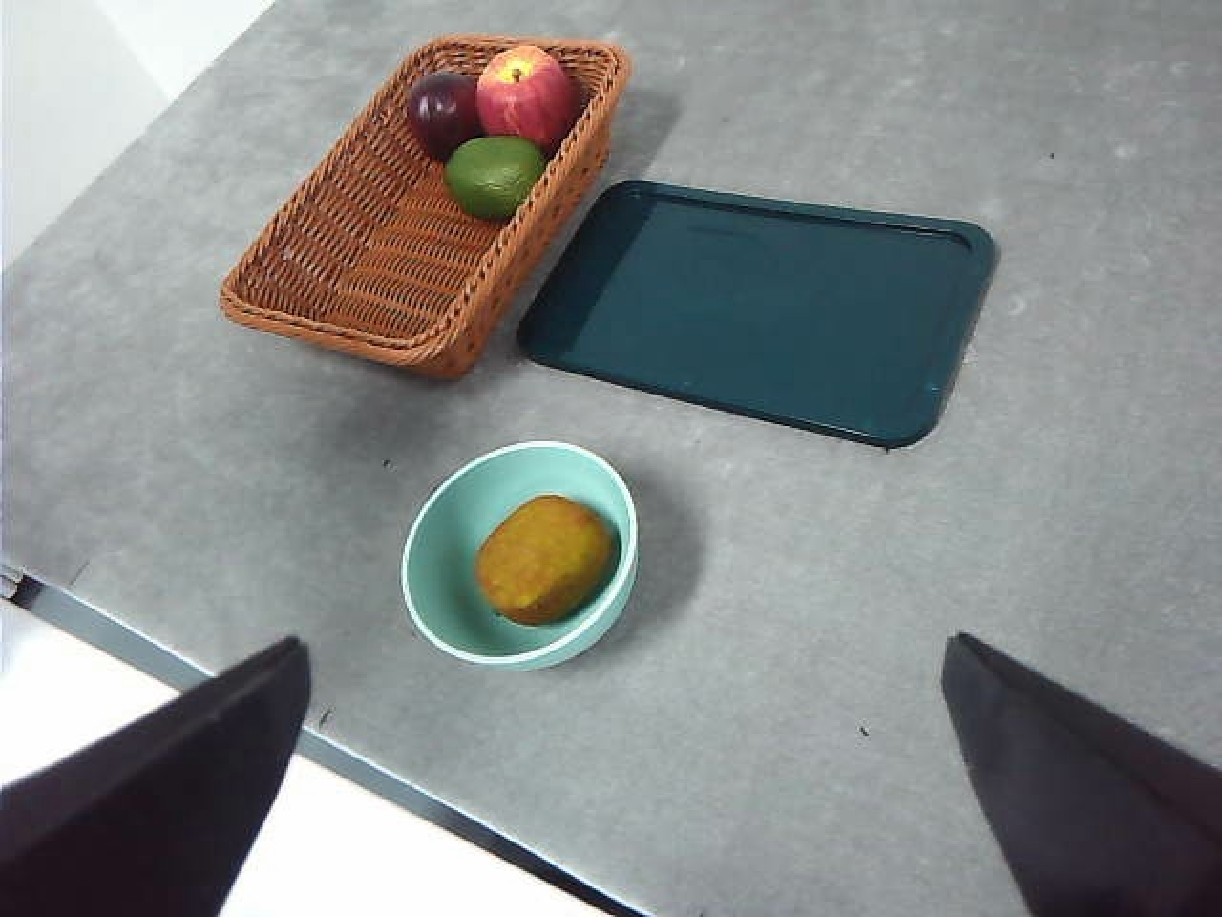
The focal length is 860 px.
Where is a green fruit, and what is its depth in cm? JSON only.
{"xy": [497, 172], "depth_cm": 57.7}
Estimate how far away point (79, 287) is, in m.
0.714
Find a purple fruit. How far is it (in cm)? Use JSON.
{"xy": [442, 106], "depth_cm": 61.6}
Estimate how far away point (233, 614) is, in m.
0.503
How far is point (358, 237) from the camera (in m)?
0.635
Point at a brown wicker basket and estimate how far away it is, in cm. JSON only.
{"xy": [373, 256], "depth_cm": 63.4}
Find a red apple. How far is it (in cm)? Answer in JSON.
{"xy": [529, 88], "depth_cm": 58.8}
